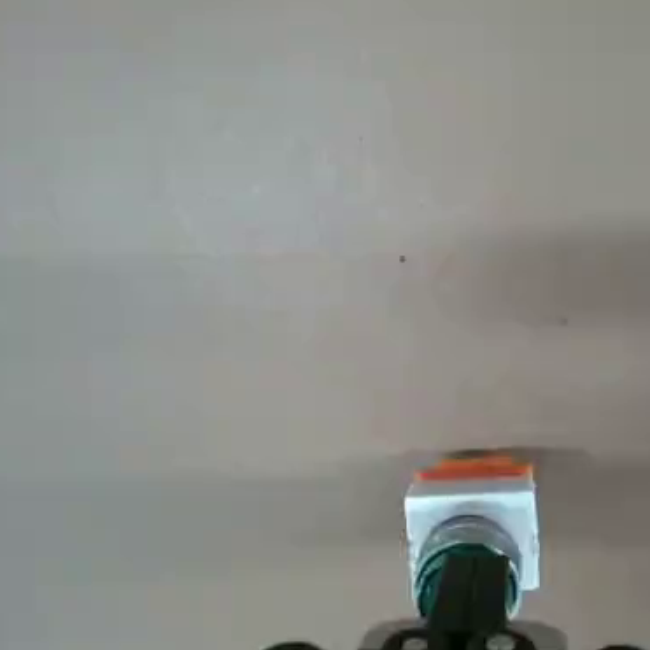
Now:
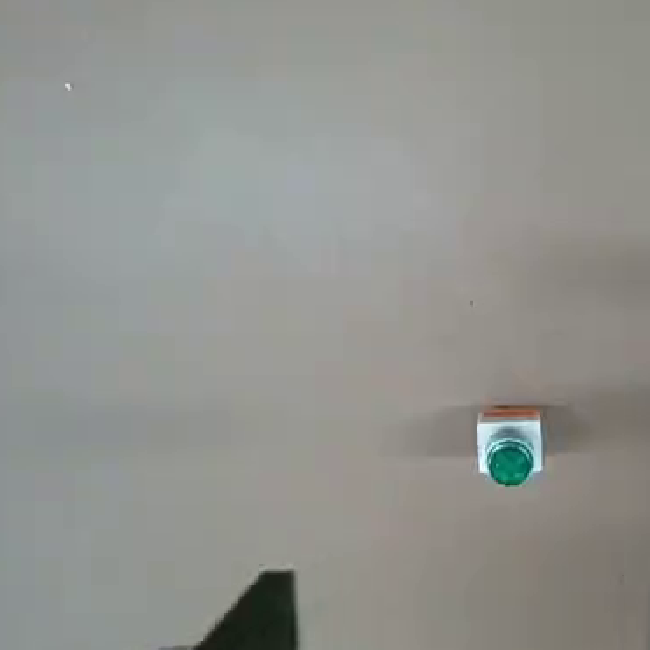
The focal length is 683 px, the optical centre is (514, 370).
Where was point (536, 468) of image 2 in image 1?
[529, 582]
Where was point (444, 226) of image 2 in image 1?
[341, 99]
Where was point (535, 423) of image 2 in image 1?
[523, 492]
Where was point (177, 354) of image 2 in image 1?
out of view
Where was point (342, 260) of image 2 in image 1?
[146, 169]
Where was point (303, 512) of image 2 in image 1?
[107, 642]
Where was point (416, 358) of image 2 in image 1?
[297, 358]
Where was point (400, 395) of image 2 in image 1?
[271, 428]
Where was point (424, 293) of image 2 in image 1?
[308, 232]
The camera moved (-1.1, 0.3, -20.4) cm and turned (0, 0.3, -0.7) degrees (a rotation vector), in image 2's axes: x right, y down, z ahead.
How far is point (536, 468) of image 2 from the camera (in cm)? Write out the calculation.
Same point in image 1: (529, 582)
Lens distortion: small
Corrected for the turn = (529, 582) rotated by (0, -0.3, 0.7) degrees = (523, 582)
Disparity in y = 582 - 468 = 114 px
Pixels from centre = 582 - 370 = 212 px
Depth = (focal length · move down - pixels from centre · move ahead) / disparity = (683 · 0.3 - 212 · (-20.4)) / 114 = (204.9 - (-4324.8)) / 114 = 4529.7 / 114 = 39.7 cm
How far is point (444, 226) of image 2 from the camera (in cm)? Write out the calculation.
Same point in image 1: (341, 99)
Lens distortion: small
Corrected for the turn = (341, 99) rotated by (0, -0.3, 0.7) degrees = (341, 97)
Disparity in y = 97 - 226 = -129 px
Pixels from centre = 97 - 370 = -273 px
Depth = (focal length · move down - pixels from centre · move ahead) / disparity = (683 · 0.3 - (-273) · (-20.4)) / (-129) = (204.9 - 5569.2) / (-129) = -5364.3 / (-129) = 41.6 cm
